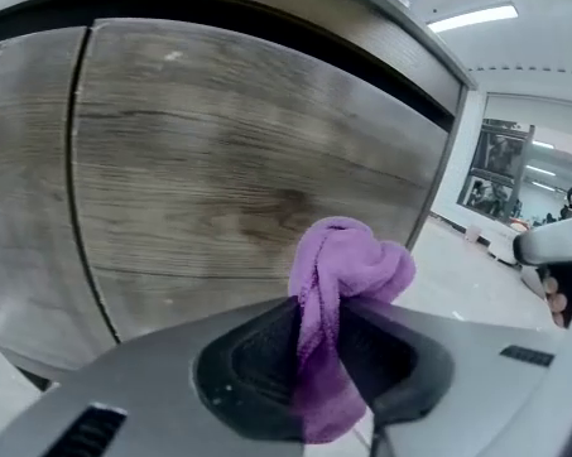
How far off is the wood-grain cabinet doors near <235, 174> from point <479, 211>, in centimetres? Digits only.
394.9

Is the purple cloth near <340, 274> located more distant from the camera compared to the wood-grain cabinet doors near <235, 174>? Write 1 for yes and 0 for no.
0

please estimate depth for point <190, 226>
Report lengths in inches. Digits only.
5.9

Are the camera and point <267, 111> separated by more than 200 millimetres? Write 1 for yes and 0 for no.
0

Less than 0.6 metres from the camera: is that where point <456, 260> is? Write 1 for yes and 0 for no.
0

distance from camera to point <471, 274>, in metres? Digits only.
1.203

